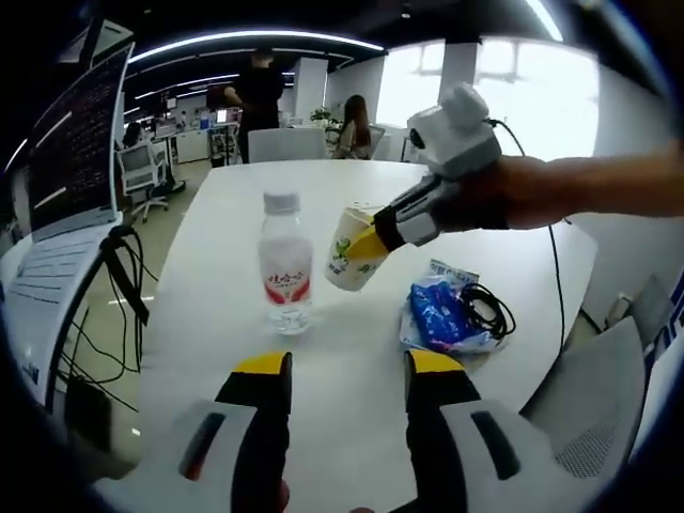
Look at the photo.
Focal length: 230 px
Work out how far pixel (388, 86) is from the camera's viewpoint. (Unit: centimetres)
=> roughly 365 centimetres
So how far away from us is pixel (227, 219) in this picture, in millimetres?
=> roughly 484 millimetres
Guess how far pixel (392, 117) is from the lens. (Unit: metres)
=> roughly 3.80 metres
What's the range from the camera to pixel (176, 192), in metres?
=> roughly 2.59 metres
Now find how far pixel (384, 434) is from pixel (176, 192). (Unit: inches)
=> roughly 147 inches
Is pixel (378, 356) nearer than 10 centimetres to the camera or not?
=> no
